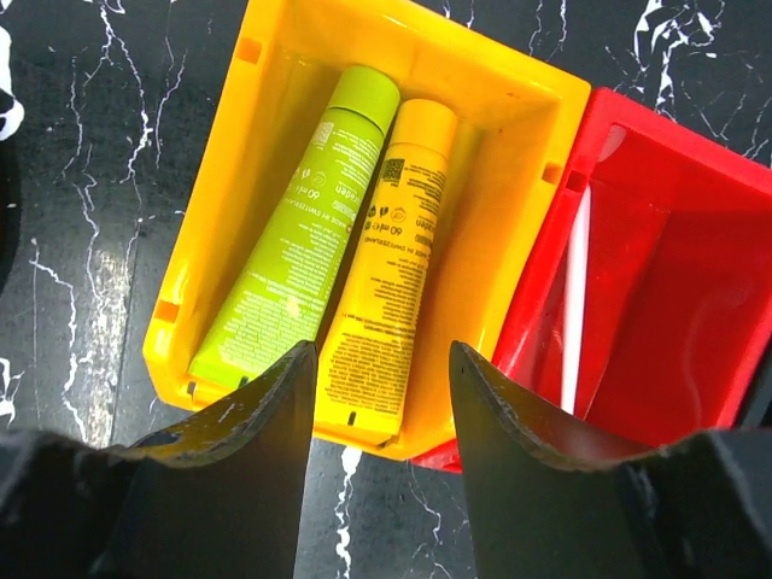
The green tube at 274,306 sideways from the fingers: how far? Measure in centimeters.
Should be 4.7 cm left.
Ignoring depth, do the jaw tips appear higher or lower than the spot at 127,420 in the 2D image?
In the 2D image, the jaw tips appear higher than the spot at 127,420.
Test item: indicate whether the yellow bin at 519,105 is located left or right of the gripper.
From what I can see, right.
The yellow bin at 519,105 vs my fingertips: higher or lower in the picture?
The yellow bin at 519,105 is higher in the picture.
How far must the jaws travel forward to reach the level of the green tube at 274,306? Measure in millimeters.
Approx. 43 mm.
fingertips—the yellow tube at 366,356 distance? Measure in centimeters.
It's 6.0 cm.
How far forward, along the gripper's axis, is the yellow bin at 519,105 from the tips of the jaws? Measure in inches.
3.8 in from the fingertips.
